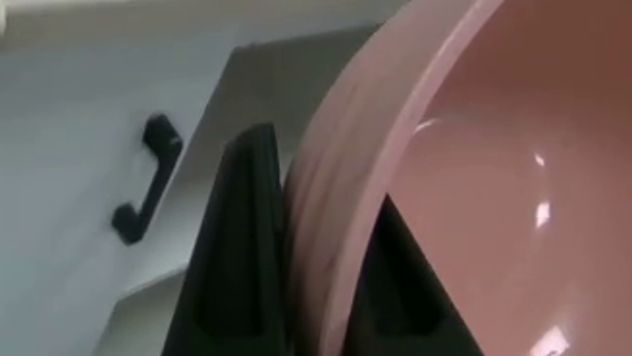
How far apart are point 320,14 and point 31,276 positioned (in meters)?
0.248

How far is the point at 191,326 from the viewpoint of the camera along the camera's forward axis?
7.5 cm

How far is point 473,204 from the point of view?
0.166 metres

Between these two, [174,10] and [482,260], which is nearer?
[482,260]

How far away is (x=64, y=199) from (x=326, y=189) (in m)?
0.306

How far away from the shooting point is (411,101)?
0.264 feet

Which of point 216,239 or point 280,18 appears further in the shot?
point 280,18

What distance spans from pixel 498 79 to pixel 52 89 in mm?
206

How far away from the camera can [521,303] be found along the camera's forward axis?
0.172 metres

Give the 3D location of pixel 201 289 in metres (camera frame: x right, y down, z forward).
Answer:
(-0.015, 0.014, 0.080)

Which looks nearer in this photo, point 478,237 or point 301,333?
point 301,333

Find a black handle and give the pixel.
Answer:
(160,179)

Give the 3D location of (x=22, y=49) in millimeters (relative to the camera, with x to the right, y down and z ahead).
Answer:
(-113, -50, 232)

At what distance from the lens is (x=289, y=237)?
3.60 inches

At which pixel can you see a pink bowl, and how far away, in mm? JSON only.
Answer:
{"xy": [598, 179], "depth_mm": 172}

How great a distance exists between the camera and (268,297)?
79 mm

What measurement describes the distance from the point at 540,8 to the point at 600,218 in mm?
61

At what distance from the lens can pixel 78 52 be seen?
0.274m

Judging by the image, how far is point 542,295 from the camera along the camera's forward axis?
17.3 centimetres
